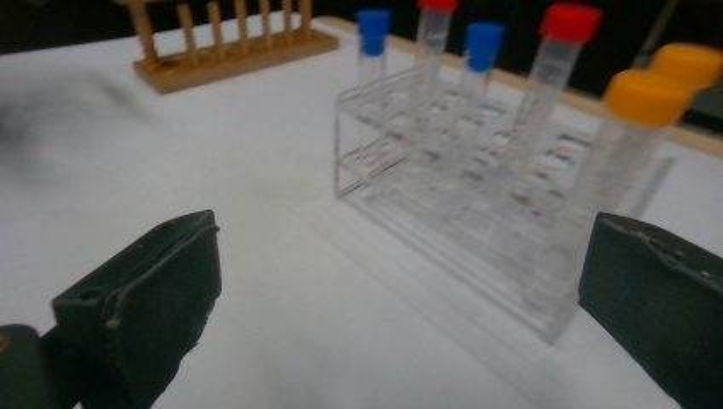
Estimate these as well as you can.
Determine whether the blue cap at (485, 33) is narrower than 30 mm. Yes.
real length of the blue cap at (485, 33)? 21 mm.
How far is the red cap at (570, 21) from me, looking through this camera? 159 mm.
Q: distance between the blue cap at (485, 33) and the red cap at (570, 21)? 35 mm.
